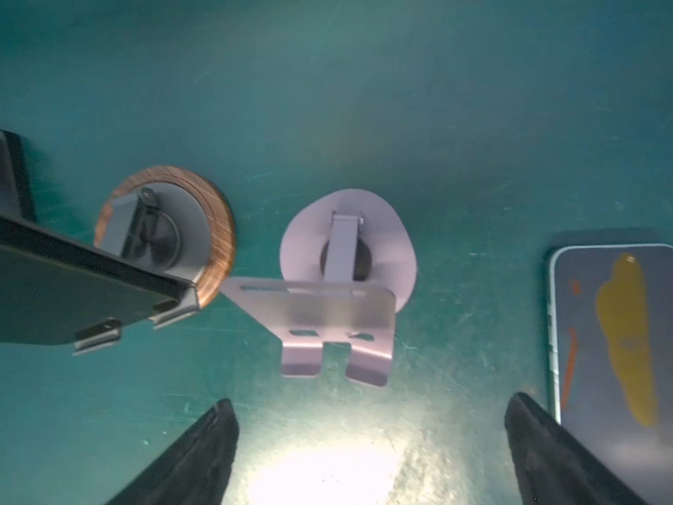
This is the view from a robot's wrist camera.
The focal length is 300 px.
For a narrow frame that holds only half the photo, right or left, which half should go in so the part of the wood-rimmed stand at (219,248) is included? left
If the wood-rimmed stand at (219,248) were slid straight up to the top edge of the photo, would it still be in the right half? no
